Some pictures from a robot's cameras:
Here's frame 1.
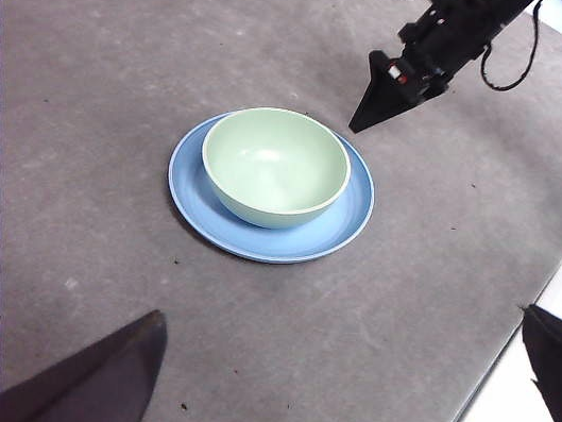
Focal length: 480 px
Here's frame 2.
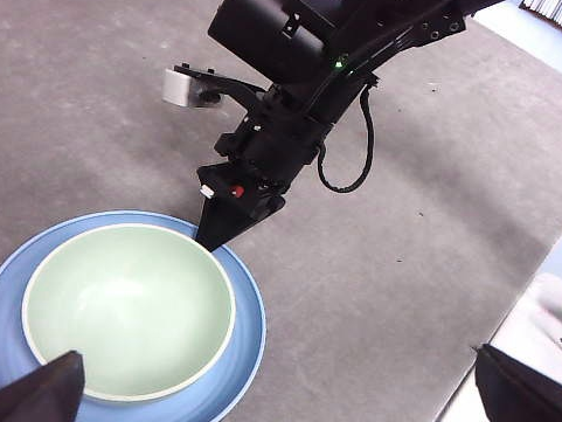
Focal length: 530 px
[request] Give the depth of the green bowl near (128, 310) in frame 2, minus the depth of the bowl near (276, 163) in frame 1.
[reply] -3.9 in
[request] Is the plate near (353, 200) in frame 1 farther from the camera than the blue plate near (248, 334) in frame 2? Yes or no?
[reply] yes
